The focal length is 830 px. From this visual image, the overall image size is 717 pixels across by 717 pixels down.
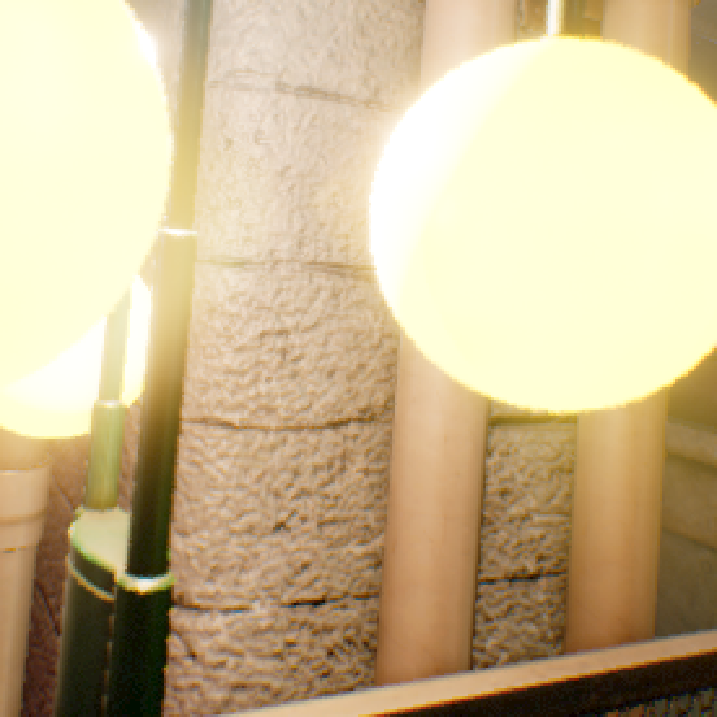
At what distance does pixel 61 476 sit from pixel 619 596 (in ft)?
5.65

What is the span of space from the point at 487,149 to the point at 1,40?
0.31 meters

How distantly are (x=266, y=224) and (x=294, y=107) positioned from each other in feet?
0.94

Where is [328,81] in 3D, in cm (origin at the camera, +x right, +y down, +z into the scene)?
(-7, -67, 192)

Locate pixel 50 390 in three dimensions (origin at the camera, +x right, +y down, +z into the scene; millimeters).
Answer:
(-399, 36, 1069)

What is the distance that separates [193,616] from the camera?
79.1 inches

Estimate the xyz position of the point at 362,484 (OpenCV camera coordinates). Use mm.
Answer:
(1, 289, 2128)

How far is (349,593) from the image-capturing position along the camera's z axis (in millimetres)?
2155

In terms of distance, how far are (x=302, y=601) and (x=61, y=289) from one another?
181 cm

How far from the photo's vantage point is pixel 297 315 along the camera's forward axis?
6.47ft

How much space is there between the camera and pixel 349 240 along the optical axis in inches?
79.1

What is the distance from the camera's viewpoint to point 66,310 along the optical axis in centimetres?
39

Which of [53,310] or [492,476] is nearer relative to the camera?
[53,310]

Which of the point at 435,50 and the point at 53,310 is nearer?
the point at 53,310

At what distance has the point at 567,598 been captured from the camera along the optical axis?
219cm

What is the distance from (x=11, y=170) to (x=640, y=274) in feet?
1.22

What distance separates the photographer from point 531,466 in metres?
2.40

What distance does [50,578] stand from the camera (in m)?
2.82

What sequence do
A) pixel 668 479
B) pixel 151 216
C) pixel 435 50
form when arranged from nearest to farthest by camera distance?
1. pixel 151 216
2. pixel 435 50
3. pixel 668 479

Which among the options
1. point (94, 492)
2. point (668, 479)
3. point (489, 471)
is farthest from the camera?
point (668, 479)

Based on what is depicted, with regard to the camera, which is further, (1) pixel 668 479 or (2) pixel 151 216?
(1) pixel 668 479

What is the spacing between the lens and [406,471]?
5.96 ft

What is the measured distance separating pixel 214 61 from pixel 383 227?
146 cm
